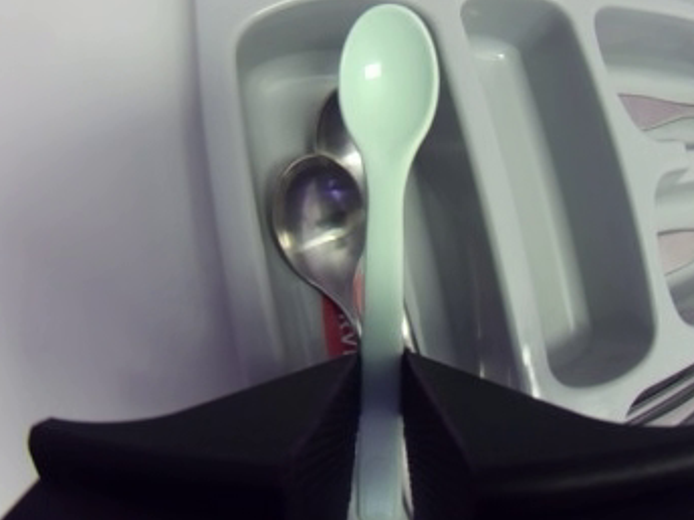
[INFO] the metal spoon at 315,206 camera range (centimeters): 13
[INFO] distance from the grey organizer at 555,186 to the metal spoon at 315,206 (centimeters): 8
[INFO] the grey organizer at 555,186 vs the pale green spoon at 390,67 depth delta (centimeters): 3
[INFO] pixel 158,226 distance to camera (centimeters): 13
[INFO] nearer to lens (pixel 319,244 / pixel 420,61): pixel 420,61
